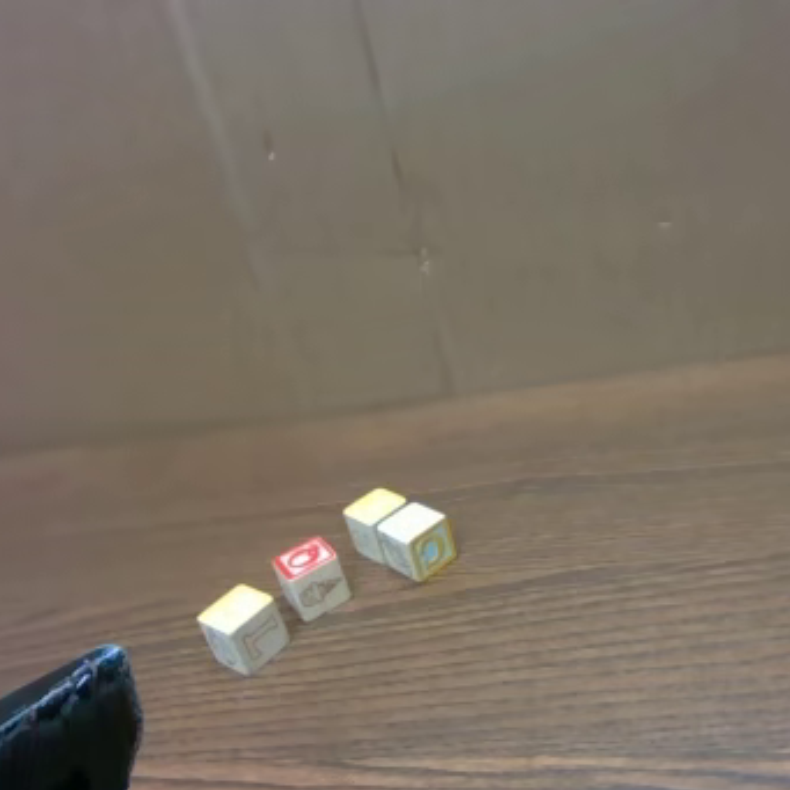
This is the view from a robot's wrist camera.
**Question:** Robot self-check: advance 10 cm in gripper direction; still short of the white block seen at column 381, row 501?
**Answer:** Yes.

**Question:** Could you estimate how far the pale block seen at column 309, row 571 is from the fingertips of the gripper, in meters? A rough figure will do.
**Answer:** 0.34 m.

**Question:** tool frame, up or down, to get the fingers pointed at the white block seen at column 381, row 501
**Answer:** Down.

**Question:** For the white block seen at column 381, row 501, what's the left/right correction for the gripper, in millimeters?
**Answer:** Left: 72 mm.

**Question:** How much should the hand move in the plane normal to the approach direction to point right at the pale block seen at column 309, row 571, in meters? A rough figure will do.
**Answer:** Left: 0.10 m and down: 0.18 m.

